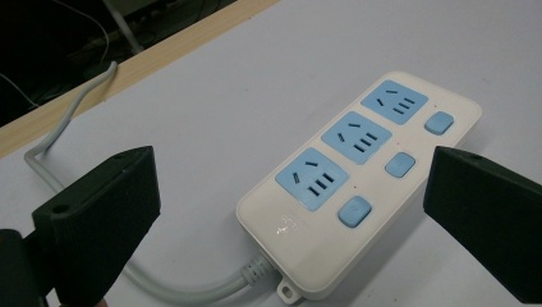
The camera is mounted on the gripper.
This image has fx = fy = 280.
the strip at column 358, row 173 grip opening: 6.9cm.
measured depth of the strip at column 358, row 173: 16.7cm.
